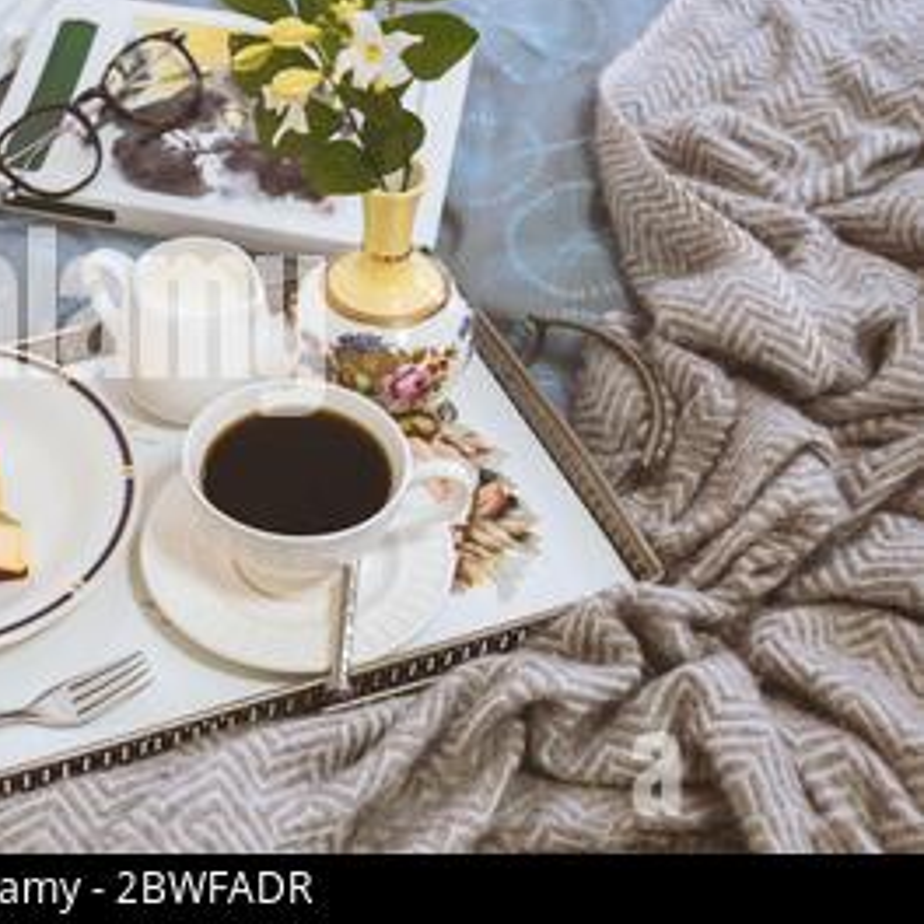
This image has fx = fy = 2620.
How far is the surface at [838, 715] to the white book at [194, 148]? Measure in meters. Approximately 0.467m.
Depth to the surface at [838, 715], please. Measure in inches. The camera is 42.9in from the surface at [838, 715].
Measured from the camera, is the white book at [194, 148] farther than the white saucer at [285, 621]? yes
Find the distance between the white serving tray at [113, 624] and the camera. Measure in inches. Roughly 45.4in from the viewpoint.
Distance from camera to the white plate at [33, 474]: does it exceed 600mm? yes
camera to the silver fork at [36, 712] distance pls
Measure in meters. It's about 1.107m away.
